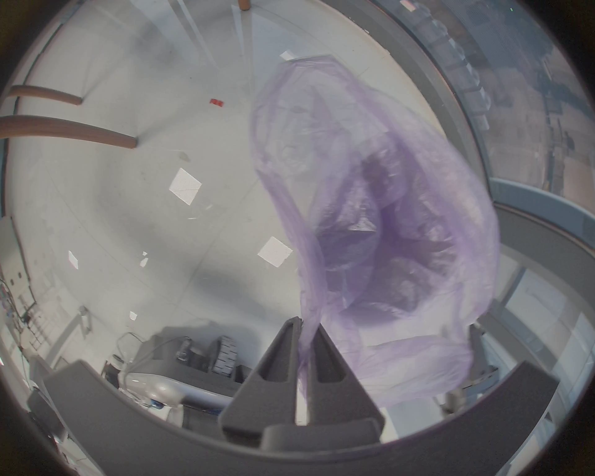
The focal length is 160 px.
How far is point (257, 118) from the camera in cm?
25.7
